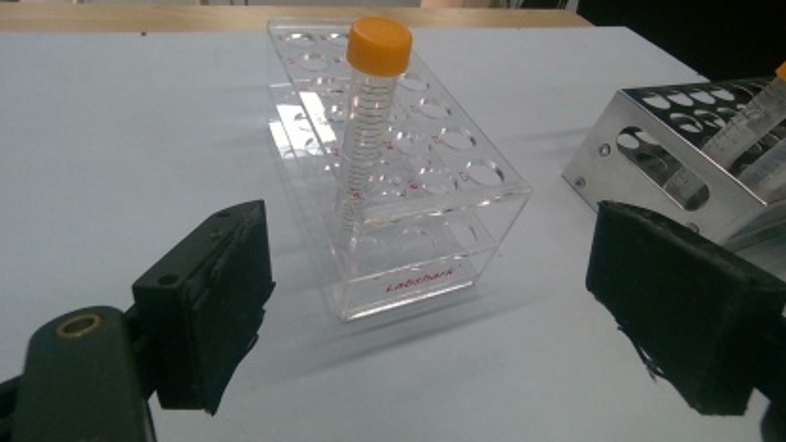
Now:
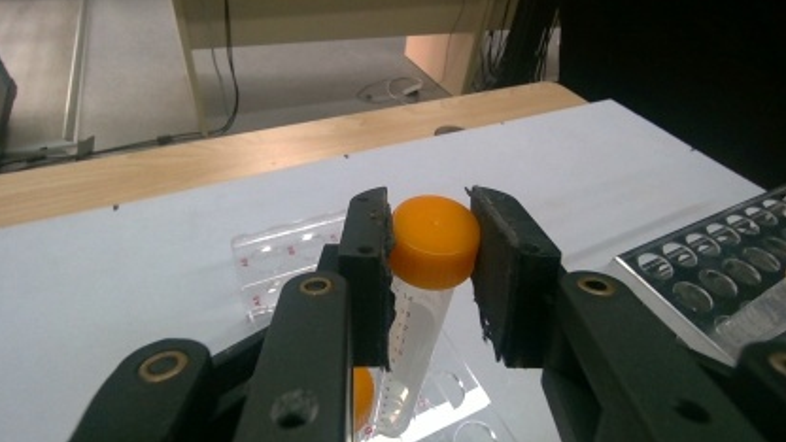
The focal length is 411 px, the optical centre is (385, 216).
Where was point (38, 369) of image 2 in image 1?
[75, 134]
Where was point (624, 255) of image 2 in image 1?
[628, 90]
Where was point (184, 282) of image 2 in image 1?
[210, 95]
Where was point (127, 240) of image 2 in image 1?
[155, 59]
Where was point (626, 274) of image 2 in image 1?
[628, 102]
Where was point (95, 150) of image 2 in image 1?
hidden
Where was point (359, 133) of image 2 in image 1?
hidden
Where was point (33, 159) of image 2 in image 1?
hidden
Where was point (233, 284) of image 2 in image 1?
[256, 103]
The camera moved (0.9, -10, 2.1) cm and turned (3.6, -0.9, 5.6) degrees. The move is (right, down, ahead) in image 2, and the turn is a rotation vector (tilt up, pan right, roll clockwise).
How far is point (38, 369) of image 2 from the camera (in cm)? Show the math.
In image 1: (75, 134)
Lens distortion: small
With the camera's turn undone = (75, 134) rotated by (-3.6, 0.9, -5.6) degrees = (82, 191)
Shift in y = 191 - 369 = -178 px
Pixels from centre = 191 - 216 = -25 px
Depth = (focal length * move down - pixels from centre * move ahead) / shift = (411 * (-10) - (-25) * 2.1) / (-178) = (-4110 - (-52.5)) / (-178) = -4057.5 / (-178) = 22.8 cm
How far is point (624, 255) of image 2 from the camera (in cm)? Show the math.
In image 1: (628, 90)
Lens distortion: small
With the camera's turn undone = (628, 90) rotated by (-3.6, 0.9, -5.6) degrees = (620, 94)
Shift in y = 94 - 255 = -161 px
Pixels from centre = 94 - 216 = -122 px
Depth = (focal length * move down - pixels from centre * move ahead) / shift = (411 * (-10) - (-122) * 2.1) / (-161) = (-4110 - (-256.2)) / (-161) = -3853.8 / (-161) = 23.9 cm
